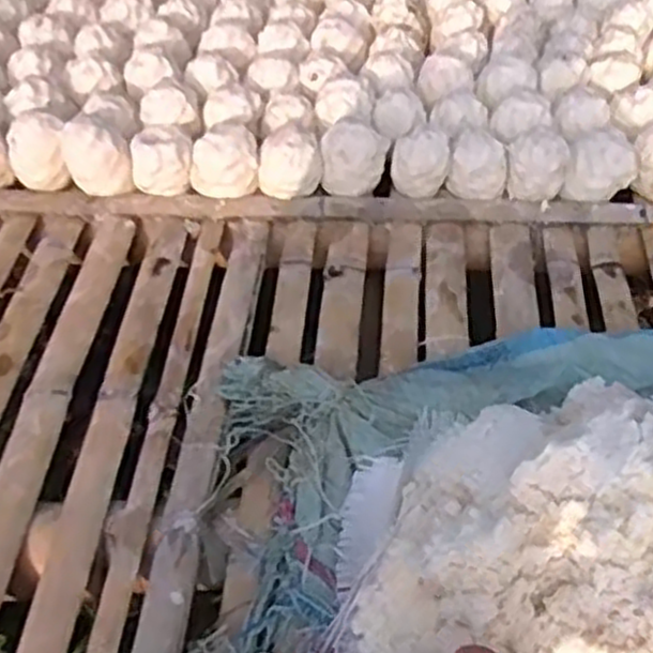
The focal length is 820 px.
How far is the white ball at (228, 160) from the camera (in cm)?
107.5
